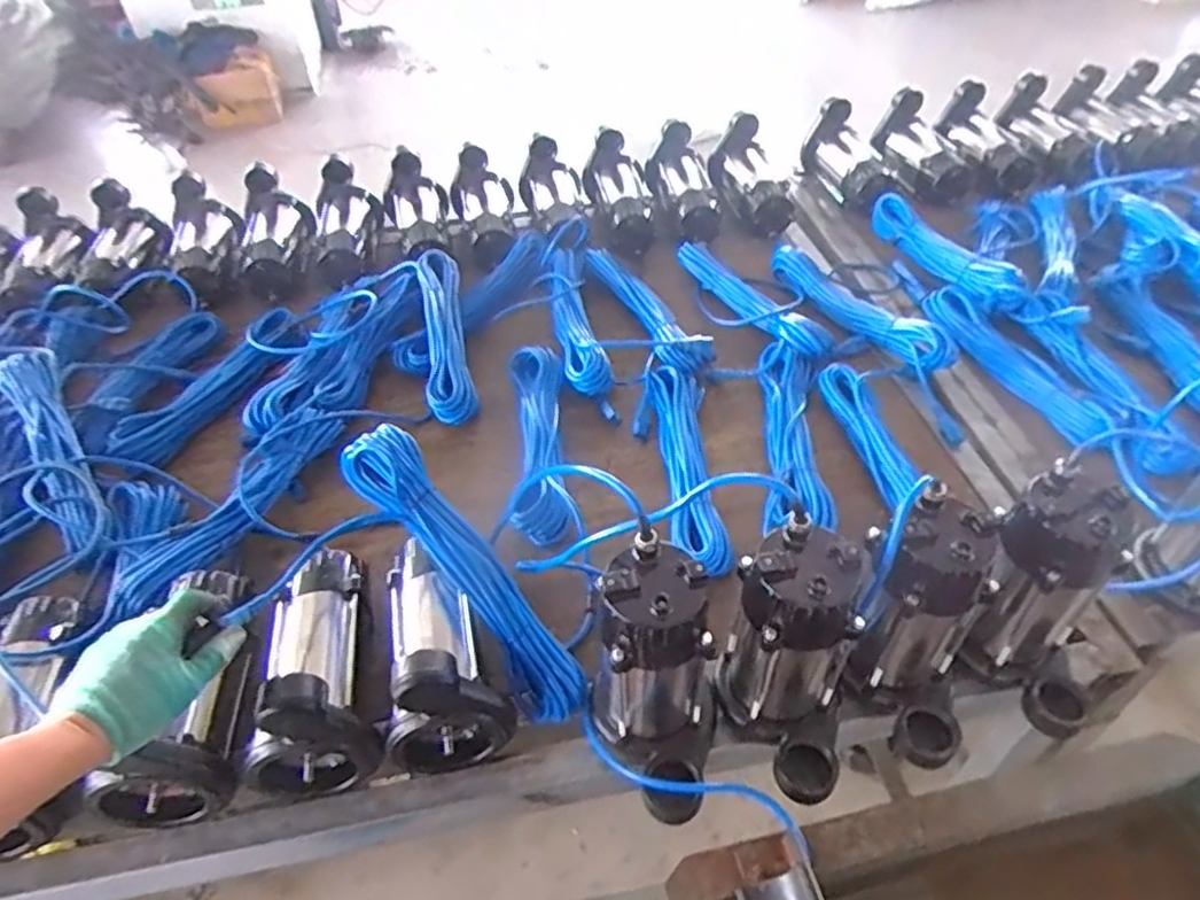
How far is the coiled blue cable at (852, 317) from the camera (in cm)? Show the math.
Edges: (770, 261), (954, 361)
Physical size ≈ 33.6 cm
Size in pixels = sqrt((954 - 770)^2 + (361 - 261)^2) = 209 px
Focal length ≈ 740 px
Depth = focal length * physical size / size in pixels = 740 * 33.6 / 209 = 119.0 cm
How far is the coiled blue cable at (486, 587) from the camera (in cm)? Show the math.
Edges: (361, 436), (571, 716)
Physical size ≈ 36.5 cm
Size in pixels = sqrt((571 - 361)^2 + (716 - 436)^2) = 350 px
Depth = focal length * physical size / size in pixels = 740 * 36.5 / 350 = 77.2 cm
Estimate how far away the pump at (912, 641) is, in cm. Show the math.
Edges: (943, 483), (893, 752)
Physical size ≈ 25.1 cm
Size in pixels = sqrt((943 - 893)^2 + (752 - 483)^2) = 274 px
Depth = focal length * physical size / size in pixels = 740 * 25.1 / 274 = 67.8 cm
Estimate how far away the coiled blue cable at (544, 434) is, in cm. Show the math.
Edges: (540, 346), (544, 547)
Physical size ≈ 27.2 cm
Size in pixels = sqrt((544 - 540)^2 + (547 - 346)^2) = 201 px
Depth = focal length * physical size / size in pixels = 740 * 27.2 / 201 = 100.1 cm
